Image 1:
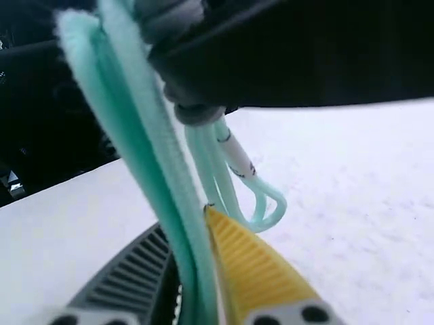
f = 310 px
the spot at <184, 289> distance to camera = 10.7 cm
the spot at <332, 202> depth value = 32.8 cm
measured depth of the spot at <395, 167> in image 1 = 35.1 cm
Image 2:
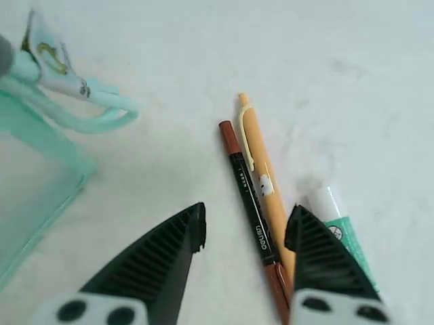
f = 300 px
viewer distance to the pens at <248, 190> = 21.2 cm
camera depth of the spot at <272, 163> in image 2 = 22.2 cm
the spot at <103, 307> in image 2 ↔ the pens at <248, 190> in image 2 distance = 14.8 cm
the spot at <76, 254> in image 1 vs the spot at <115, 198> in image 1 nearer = the spot at <76, 254> in image 1
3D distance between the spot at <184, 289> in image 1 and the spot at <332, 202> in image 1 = 25.8 cm
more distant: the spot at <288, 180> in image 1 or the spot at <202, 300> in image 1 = the spot at <288, 180> in image 1
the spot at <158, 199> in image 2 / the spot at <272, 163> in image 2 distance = 8.5 cm
